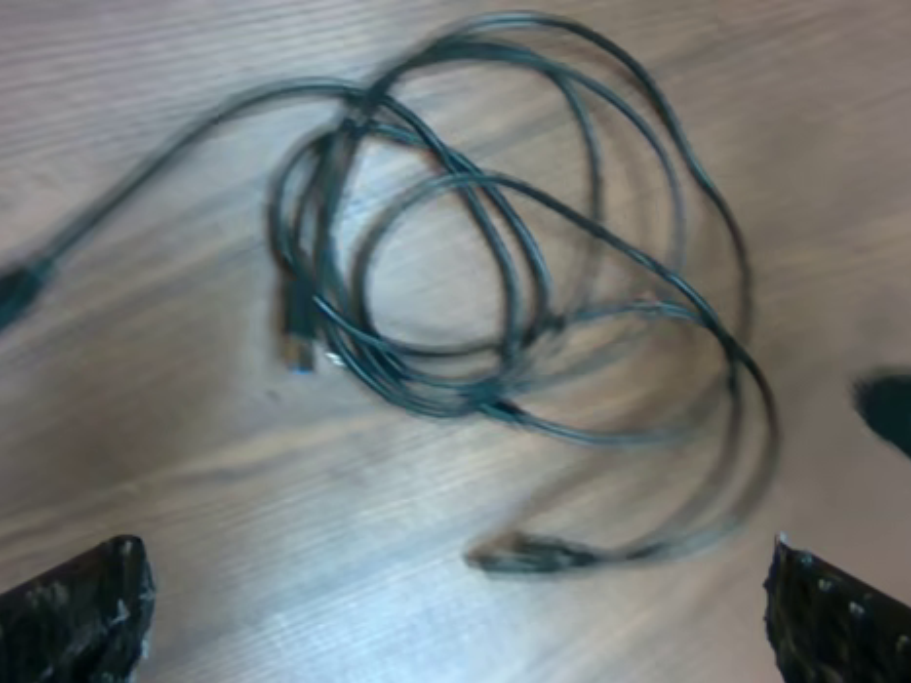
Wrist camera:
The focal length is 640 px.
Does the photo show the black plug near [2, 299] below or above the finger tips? Above
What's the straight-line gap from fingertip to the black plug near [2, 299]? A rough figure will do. About 23 centimeters
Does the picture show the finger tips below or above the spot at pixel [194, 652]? Above
